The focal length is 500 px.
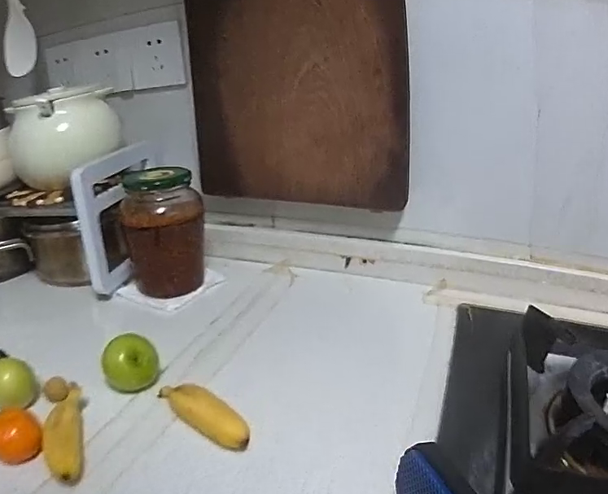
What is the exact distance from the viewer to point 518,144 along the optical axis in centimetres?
52.9

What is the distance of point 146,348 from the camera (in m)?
0.415

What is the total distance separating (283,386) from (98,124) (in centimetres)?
40.0

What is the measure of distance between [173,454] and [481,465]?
0.764ft

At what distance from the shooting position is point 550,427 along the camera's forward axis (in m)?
0.351

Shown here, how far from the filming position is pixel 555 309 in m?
0.547

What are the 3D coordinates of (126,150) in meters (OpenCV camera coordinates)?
(-0.220, -0.126, 0.604)

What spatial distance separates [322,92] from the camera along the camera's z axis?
1.822 feet

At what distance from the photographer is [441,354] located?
47.5 centimetres

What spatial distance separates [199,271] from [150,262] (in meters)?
0.063

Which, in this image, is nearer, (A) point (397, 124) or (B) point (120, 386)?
(B) point (120, 386)

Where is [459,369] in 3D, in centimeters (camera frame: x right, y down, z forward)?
(14.9, 10.8, 44.6)

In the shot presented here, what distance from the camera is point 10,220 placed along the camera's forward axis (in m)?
0.623

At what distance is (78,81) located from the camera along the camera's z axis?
680mm

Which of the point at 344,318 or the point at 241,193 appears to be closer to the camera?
the point at 344,318

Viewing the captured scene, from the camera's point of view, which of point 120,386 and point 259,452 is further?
point 120,386

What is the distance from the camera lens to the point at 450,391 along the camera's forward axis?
16.42 inches

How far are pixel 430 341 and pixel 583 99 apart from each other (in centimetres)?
32.1

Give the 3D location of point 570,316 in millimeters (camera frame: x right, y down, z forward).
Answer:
(320, 70, 530)

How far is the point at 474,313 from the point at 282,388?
0.805 ft

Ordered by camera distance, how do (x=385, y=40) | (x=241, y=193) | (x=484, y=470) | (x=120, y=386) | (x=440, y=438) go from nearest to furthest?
(x=484, y=470) → (x=440, y=438) → (x=120, y=386) → (x=385, y=40) → (x=241, y=193)

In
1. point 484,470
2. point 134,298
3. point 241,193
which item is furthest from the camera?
point 241,193

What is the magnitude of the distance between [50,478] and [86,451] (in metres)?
0.039
